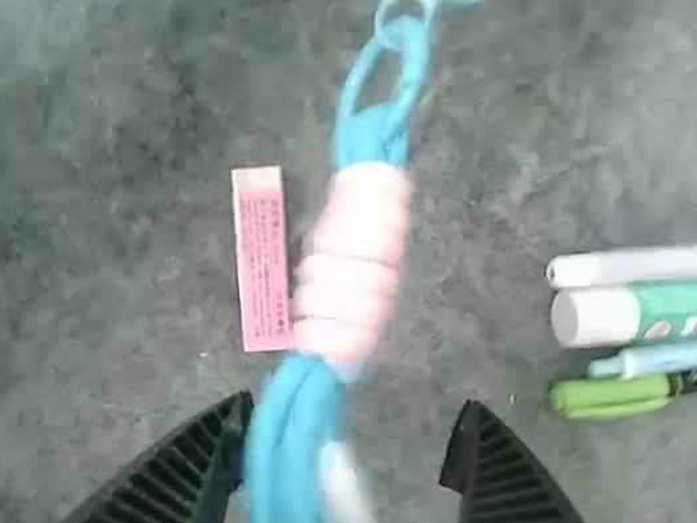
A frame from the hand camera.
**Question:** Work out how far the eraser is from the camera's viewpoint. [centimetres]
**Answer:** 19.2 cm from the camera.

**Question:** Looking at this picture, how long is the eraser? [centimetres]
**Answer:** Probably 5.9 cm.

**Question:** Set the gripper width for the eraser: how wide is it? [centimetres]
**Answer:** About 1.6 cm.

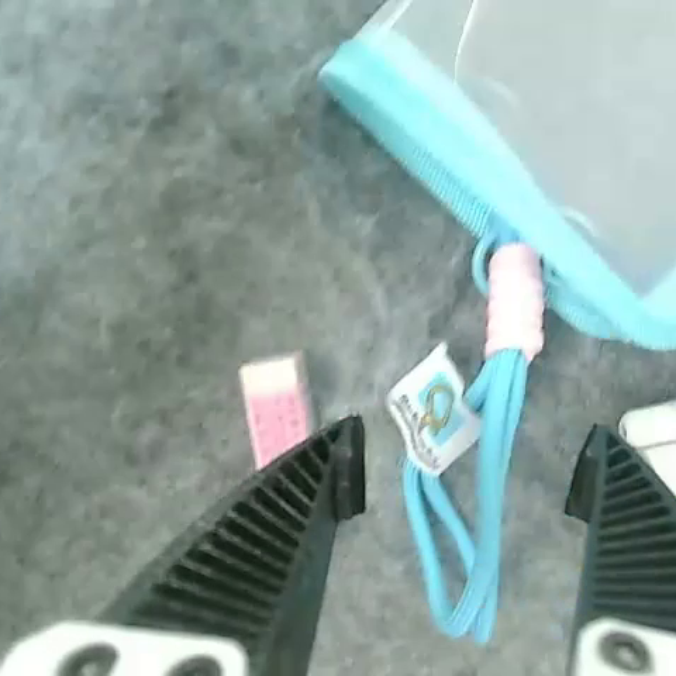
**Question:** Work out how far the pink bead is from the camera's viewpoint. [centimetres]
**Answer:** 17.5 cm from the camera.

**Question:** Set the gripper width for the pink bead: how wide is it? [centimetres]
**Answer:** About 1.6 cm.

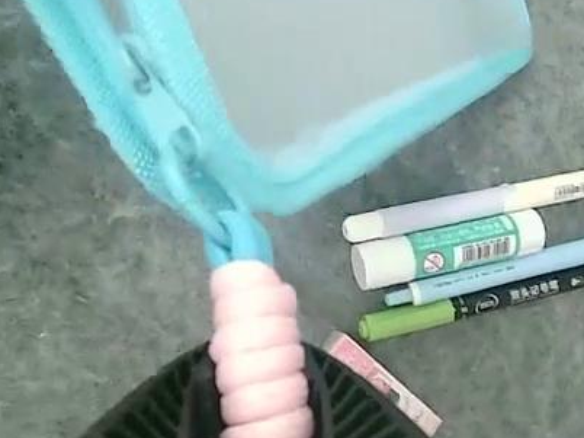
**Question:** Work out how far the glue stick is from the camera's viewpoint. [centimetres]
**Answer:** 27.2 cm from the camera.

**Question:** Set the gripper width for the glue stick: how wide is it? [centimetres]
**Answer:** About 1.9 cm.

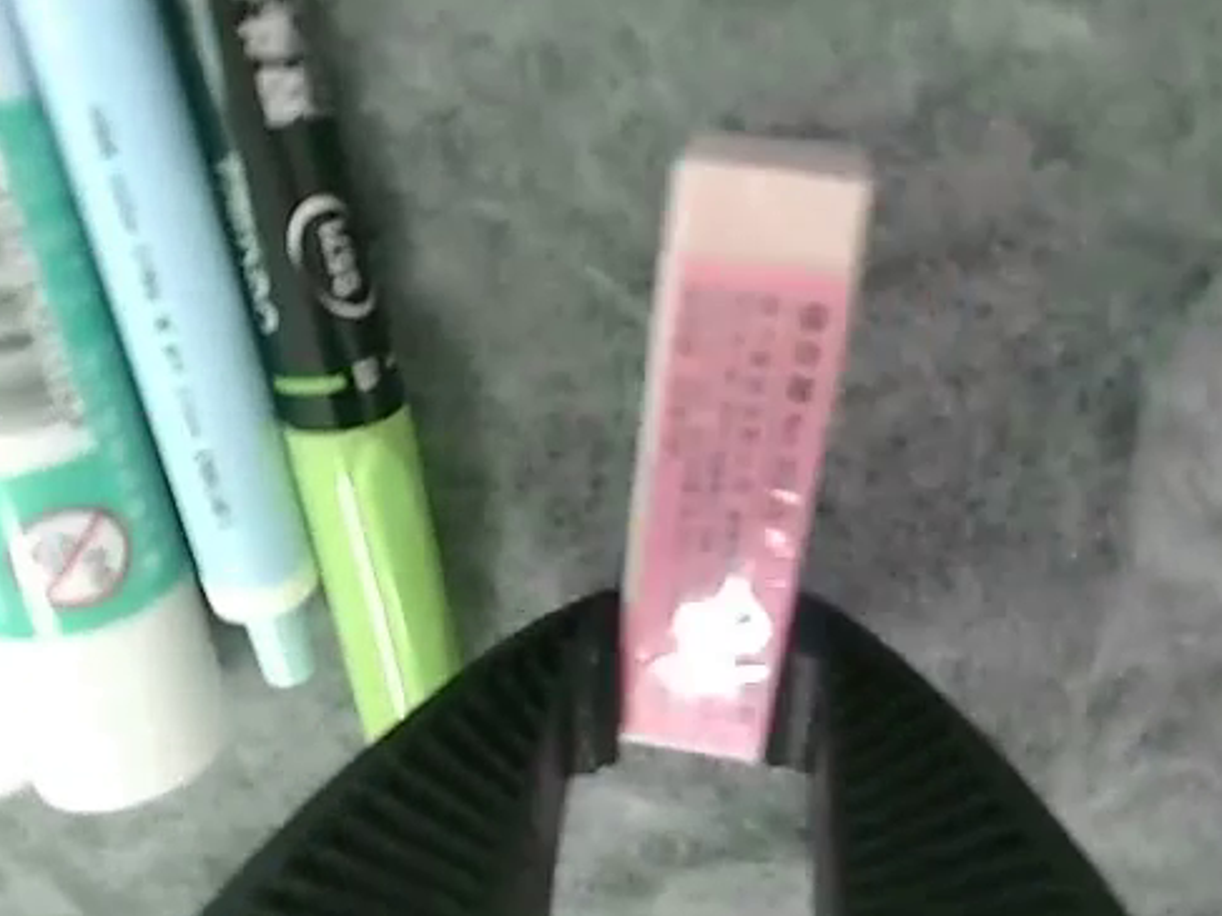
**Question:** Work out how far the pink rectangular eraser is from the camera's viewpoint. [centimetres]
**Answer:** 10.6 cm from the camera.

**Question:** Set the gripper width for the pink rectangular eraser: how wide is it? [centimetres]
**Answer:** About 1.8 cm.

